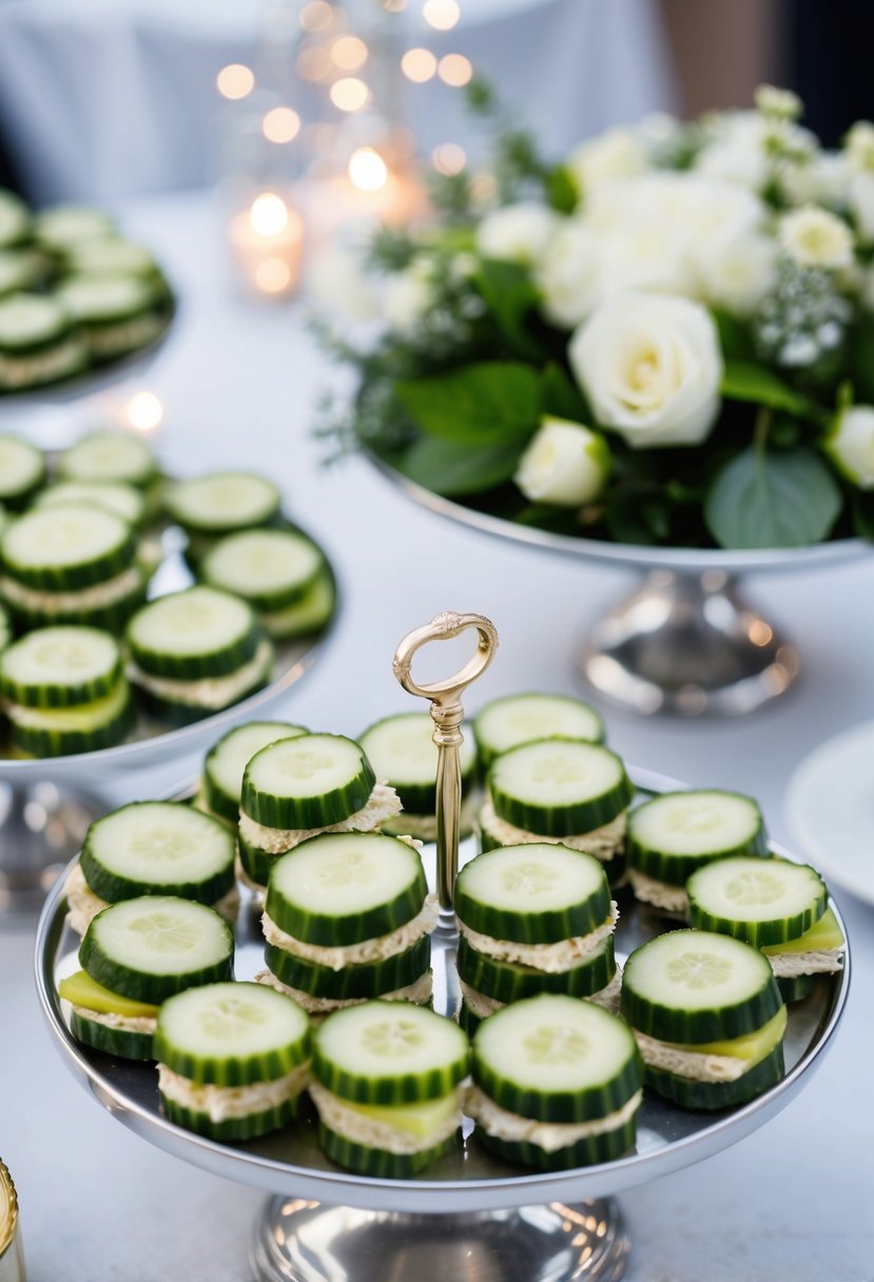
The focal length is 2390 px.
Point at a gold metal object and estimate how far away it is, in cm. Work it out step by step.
Pixel: (446, 731)
Endpoints: (446, 610), (446, 928)
Size in pixels = 928 - 610 = 318 px
Actual size ≈ 8.9 cm
Distance = focal length * actual size / size in pixels = 2390 * 8.9 / 318 = 66.9 cm
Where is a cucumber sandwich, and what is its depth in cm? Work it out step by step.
Pixel: (533, 928)
Endpoints: (460, 1013), (600, 862)
Size in pixels = sqrt((600 - 460)^2 + (1013 - 862)^2) = 206 px
Actual size ≈ 5.5 cm
Distance = focal length * actual size / size in pixels = 2390 * 5.5 / 206 = 63.8 cm
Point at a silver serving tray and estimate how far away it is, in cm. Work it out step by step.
Pixel: (465, 1162)
Endpoints: (69, 1066), (785, 1104)
Size in pixels = sqrt((785 - 69)^2 + (1104 - 1066)^2) = 717 px
Actual size ≈ 18.5 cm
Distance = focal length * actual size / size in pixels = 2390 * 18.5 / 717 = 61.7 cm
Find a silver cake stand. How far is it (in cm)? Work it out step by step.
Pixel: (671, 616)
Endpoints: (370, 458), (797, 665)
Size in pixels = sqrt((797 - 370)^2 + (665 - 458)^2) = 475 px
Actual size ≈ 19.4 cm
Distance = focal length * actual size / size in pixels = 2390 * 19.4 / 475 = 97.6 cm
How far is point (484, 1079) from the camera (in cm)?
60.6
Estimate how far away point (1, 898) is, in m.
0.855
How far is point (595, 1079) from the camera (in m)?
0.597
